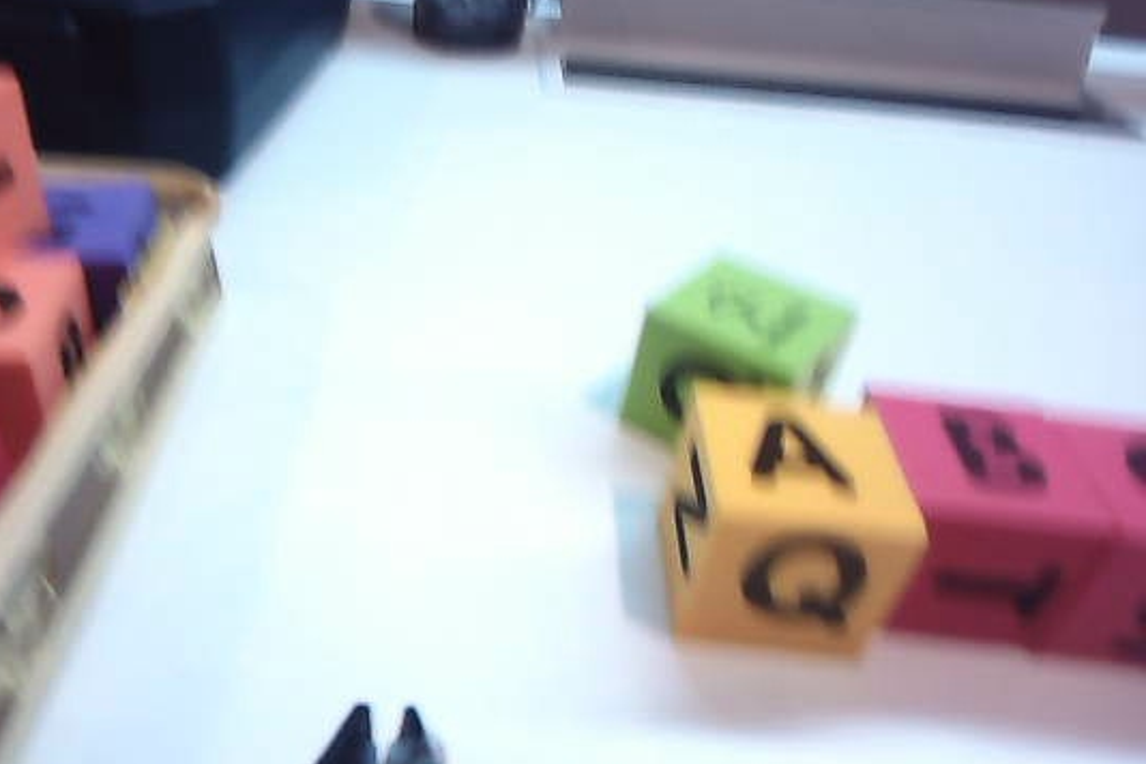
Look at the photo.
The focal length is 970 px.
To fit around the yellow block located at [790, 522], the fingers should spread 2.7 inches.
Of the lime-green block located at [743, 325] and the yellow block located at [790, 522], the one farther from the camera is the lime-green block.
